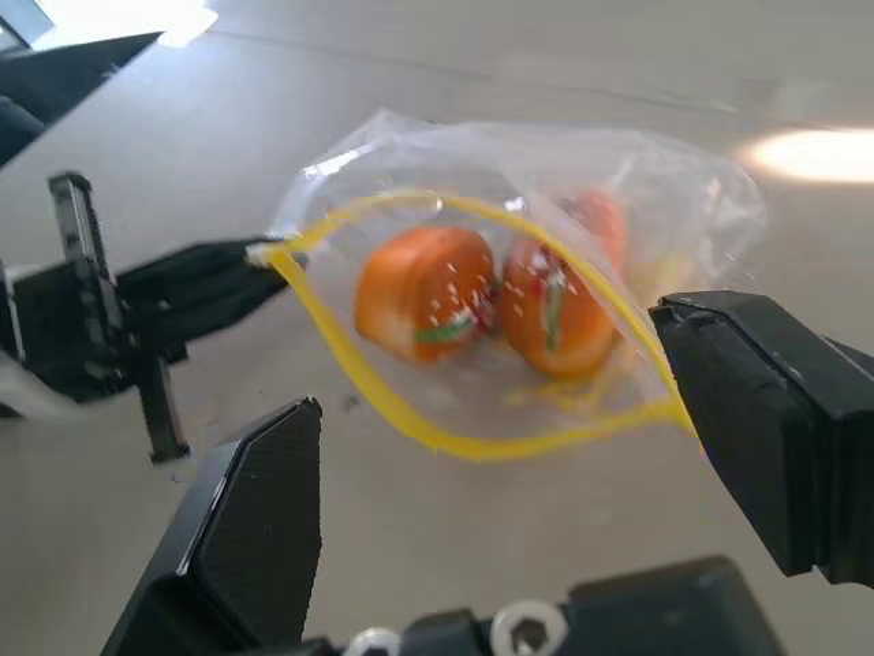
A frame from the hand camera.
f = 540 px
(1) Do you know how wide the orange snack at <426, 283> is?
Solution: around 5.5 centimetres
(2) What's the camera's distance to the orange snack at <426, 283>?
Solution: around 20.8 centimetres
